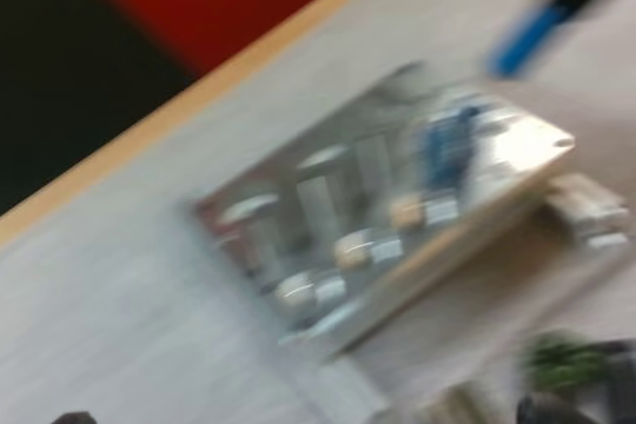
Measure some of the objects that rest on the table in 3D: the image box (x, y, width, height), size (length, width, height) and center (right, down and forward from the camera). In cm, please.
1. gray metal tray: [194, 78, 381, 284], [24.5, 17.3, 8.4], [4.1, -1.3, 56.3] cm

